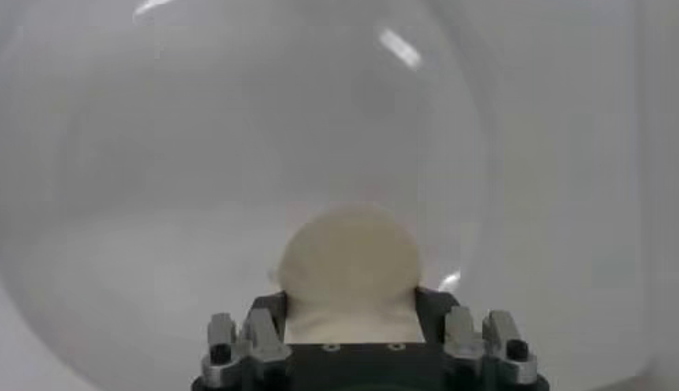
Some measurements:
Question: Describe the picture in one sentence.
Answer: A dark gripper with metal fittings is at the bottom edge around a pale, cream-colored rounded object, with a large grey-white circular surface behind it.

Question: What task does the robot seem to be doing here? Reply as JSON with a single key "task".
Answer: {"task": "gripping or handling a pale rounded object over a clear or shiny round surface"}

Question: What's the camera's distance to the surface at (40,194), in cm? Format: JSON
Answer: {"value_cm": 26.0}

Question: depth check: the surface at (640,151) beyond the spot seen at (138,171)? Format: JSON
Answer: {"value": true}

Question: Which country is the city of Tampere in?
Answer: Tampere is in Finland.

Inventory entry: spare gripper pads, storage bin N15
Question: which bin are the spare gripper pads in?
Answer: The spare gripper pads are in bin N15.

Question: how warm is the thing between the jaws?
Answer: Can't tell its temperature from a photo.

Question: how far between the surface at (599,323) and the spot seen at (138,171)
(Unit: cm) Format: JSON
Answer: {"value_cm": 39.2}

